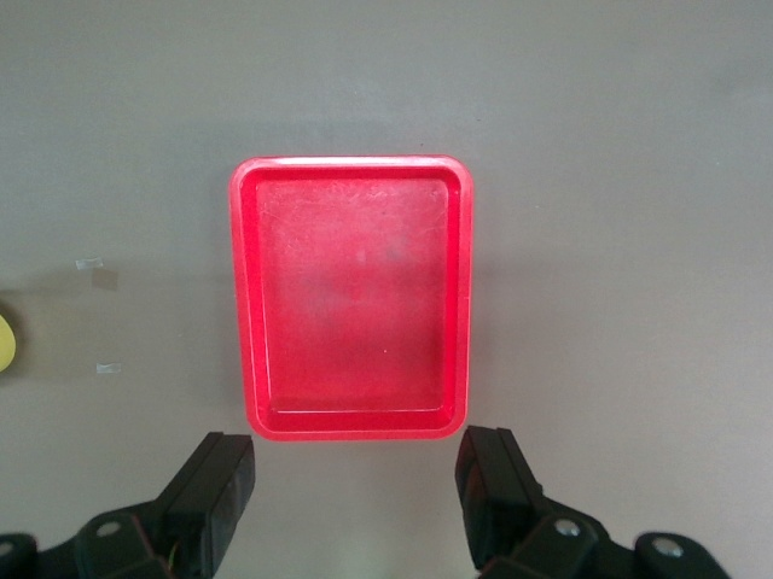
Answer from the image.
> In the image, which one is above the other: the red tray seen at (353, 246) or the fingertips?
the red tray seen at (353, 246)
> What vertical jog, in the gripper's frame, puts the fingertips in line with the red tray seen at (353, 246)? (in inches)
2.6in up
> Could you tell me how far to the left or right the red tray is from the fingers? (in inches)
1.1in to the left
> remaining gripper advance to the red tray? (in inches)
15.4in
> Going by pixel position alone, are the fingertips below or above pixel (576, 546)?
above
